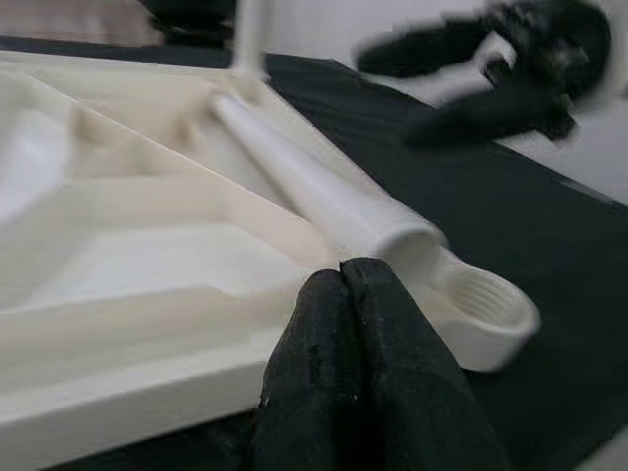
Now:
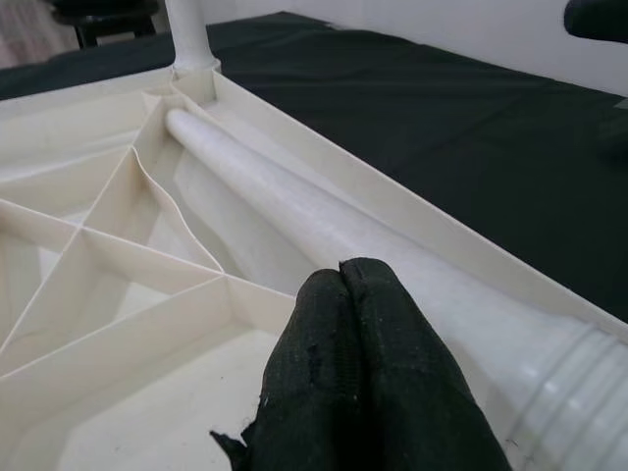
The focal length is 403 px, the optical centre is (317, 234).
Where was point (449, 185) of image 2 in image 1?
[406, 190]
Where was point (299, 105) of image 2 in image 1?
[318, 118]
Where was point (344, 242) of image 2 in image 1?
[303, 155]
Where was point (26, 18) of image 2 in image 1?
[125, 17]
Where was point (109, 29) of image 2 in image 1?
[189, 41]
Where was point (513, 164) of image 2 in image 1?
[462, 191]
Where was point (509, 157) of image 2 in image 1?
[461, 187]
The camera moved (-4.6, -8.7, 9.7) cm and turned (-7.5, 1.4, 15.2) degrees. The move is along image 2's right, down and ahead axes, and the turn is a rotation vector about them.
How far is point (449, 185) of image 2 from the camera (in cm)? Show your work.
Same point in image 1: (406, 190)
Lens distortion: small
With the camera's turn undone = (406, 190) rotated by (7.5, -1.4, -15.2) degrees = (376, 115)
Disparity in x = 376 - 449 = -73 px
Pixels from centre = 376 - 317 = 59 px
Depth = (focal length * move right - pixels from centre * move ahead) / disparity = (403 * (-4.6) - 59 * 9.7) / (-73) = (-1853.8 - 572.3) / (-73) = -2426.1 / (-73) = 33.2 cm
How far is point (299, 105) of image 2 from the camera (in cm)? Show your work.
Same point in image 1: (318, 118)
Lens distortion: small
With the camera's turn undone = (318, 118) rotated by (7.5, -1.4, -15.2) degrees = (269, 64)
Disparity in y = 64 - 105 = -41 px
Pixels from centre = 64 - 234 = -170 px
Depth = (focal length * move down - pixels from centre * move ahead) / disparity = (403 * (-8.7) - (-170) * 9.7) / (-41) = (-3506.1 - (-1649)) / (-41) = -1857.1 / (-41) = 45.3 cm
